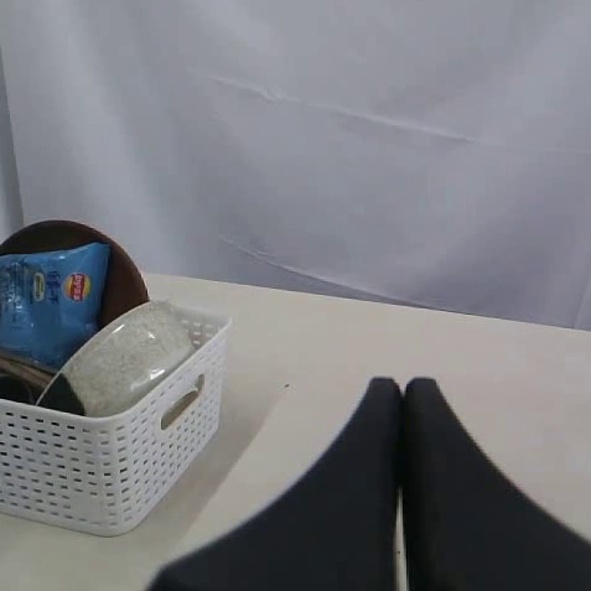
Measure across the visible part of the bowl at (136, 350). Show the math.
True span ≈ 4.6 cm
Edges: (91, 340), (141, 398)
Span in the image = √((141 − 91)² + (398 − 340)²) = 77 px
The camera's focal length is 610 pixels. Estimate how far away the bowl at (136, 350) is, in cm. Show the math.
Depth = focal length × true span / span in the image = 610 × 4.6 / 77 = 36.4 cm
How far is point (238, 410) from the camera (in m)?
0.49
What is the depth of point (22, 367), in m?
0.40
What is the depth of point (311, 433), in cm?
47.0
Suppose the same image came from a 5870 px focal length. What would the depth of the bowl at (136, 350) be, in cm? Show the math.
Depth = focal length × true span / span in the image = 5870 × 4.6 / 77 = 350.7 cm
